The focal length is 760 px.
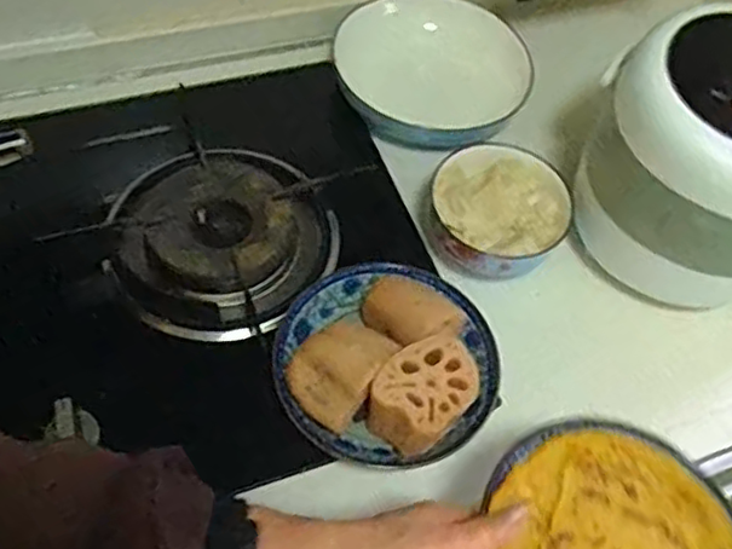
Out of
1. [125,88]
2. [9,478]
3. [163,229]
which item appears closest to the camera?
[9,478]

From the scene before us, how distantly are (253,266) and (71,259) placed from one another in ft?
0.49

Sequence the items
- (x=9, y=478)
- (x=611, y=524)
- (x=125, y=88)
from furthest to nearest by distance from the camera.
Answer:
(x=125, y=88)
(x=611, y=524)
(x=9, y=478)

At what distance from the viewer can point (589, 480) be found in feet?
1.60

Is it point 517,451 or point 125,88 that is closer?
point 517,451

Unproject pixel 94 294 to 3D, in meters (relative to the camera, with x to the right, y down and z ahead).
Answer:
(-0.234, 0.017, 0.660)

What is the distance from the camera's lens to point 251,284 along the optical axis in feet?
2.10

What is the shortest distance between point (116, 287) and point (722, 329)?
1.757 feet

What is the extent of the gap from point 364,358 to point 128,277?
0.24 meters

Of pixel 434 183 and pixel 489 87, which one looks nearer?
pixel 434 183

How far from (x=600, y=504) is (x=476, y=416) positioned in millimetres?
124

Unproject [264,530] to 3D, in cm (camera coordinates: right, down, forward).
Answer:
(-5.3, 13.4, 40.1)

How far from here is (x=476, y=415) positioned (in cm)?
58.0

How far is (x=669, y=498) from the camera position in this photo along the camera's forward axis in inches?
19.18

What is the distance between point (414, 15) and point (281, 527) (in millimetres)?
570

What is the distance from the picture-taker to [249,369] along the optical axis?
744 mm

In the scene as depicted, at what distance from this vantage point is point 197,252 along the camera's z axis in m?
0.63

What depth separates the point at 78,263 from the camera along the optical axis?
0.64 m

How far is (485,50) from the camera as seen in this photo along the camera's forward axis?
2.704ft

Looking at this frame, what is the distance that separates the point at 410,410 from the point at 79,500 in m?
0.24

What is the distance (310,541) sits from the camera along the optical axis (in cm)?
40.9

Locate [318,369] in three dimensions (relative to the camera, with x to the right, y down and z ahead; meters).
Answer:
(-0.034, 0.069, 0.552)

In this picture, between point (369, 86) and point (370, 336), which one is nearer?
point (370, 336)
